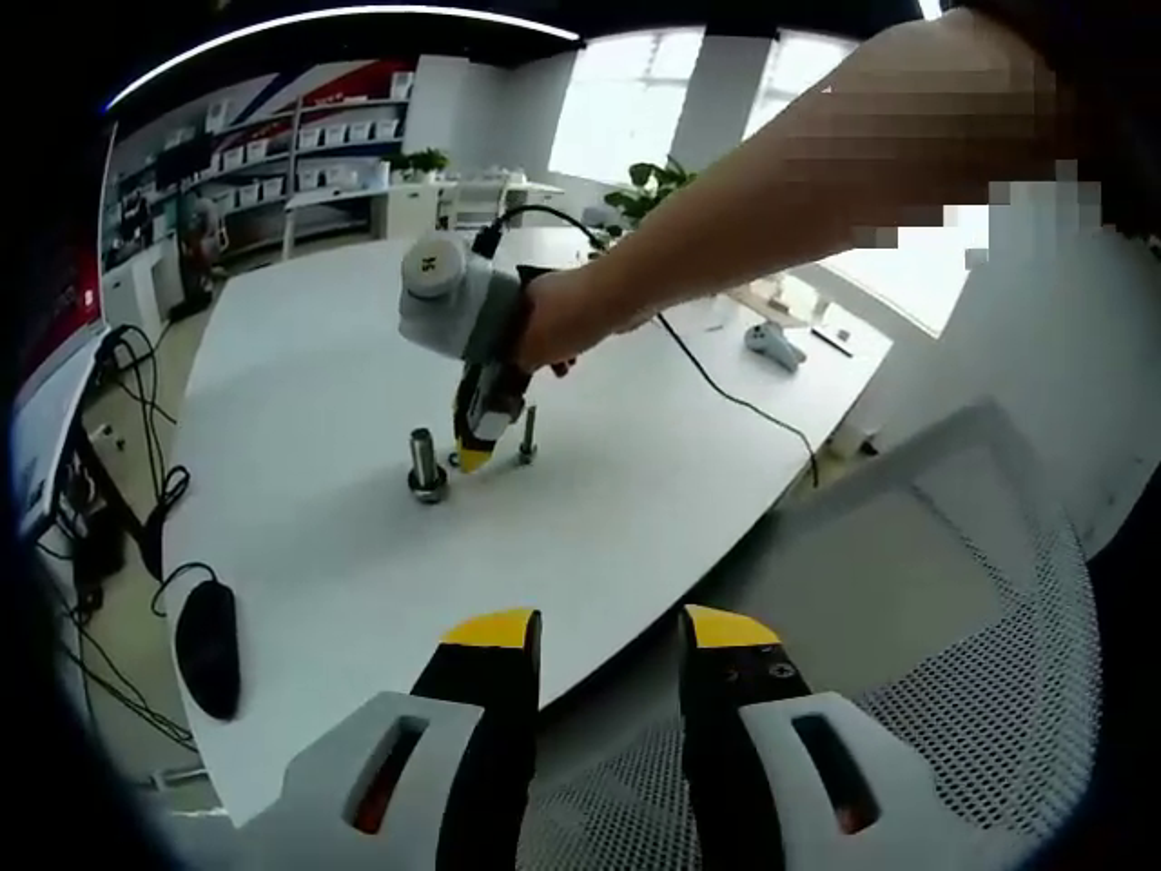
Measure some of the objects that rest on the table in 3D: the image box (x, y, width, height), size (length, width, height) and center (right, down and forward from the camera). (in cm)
large metal bolt: [408, 428, 40, 76], [3.4, 2.1, 6.5], [-13.1, 3.0, 30.5] cm

